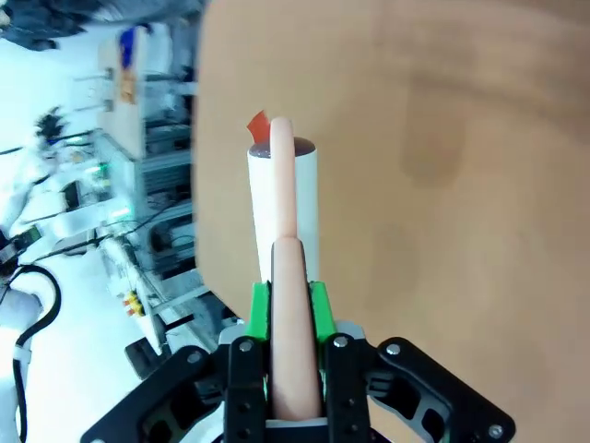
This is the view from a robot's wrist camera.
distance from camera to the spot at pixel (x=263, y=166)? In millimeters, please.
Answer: about 186 millimeters
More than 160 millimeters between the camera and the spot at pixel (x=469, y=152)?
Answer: yes
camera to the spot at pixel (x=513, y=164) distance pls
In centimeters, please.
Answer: about 23.1 centimeters
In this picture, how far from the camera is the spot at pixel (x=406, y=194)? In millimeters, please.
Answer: about 321 millimeters
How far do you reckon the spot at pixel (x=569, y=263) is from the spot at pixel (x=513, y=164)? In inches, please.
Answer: about 3.8 inches
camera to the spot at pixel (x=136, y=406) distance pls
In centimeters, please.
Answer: about 8.2 centimeters
